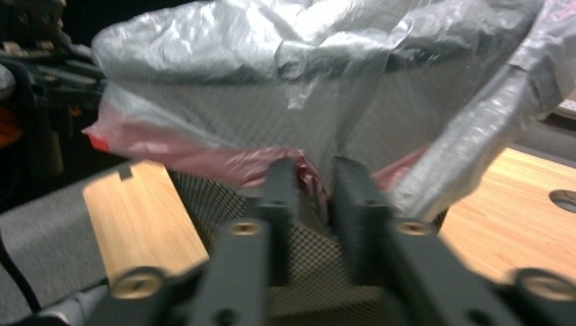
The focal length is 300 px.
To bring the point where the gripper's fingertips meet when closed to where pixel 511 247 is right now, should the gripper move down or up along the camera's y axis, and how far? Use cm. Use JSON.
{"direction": "down", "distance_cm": 9.1}

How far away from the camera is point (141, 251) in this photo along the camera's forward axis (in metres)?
0.388

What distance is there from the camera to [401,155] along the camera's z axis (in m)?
0.107

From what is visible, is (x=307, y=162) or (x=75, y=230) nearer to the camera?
(x=307, y=162)

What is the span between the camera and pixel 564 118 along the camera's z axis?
165.8cm

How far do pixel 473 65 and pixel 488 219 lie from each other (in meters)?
0.353

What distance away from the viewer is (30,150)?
0.256m

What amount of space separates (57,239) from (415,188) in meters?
1.482

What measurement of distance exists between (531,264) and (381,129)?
33.9cm

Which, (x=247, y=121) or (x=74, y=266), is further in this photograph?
(x=74, y=266)

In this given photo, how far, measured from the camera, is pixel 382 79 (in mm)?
99

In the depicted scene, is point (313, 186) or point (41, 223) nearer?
point (313, 186)

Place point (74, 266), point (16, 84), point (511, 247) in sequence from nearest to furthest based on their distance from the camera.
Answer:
point (16, 84) < point (511, 247) < point (74, 266)

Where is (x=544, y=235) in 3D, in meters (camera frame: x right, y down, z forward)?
(0.303, 0.086, 0.346)

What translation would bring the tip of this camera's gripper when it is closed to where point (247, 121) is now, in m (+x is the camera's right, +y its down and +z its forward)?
(-0.024, -0.022, 0.000)

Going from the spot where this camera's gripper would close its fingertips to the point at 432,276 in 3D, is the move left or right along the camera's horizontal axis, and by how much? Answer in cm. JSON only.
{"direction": "right", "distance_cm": 1.8}

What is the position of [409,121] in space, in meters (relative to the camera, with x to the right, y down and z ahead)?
(0.043, -0.015, 0.103)

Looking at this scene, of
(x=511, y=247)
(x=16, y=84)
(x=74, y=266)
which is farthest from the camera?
(x=74, y=266)

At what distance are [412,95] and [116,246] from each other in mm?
429

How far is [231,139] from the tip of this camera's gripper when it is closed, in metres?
0.035

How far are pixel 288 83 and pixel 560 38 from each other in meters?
0.090

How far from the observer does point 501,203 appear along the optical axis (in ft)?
1.299

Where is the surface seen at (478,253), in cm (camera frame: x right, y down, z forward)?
(22.0, 10.4, 33.6)

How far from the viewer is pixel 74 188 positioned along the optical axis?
145.4 cm

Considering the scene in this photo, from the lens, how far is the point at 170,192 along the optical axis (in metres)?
0.489

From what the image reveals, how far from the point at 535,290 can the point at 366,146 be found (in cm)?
6.3

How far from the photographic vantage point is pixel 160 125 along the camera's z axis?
0.127 metres
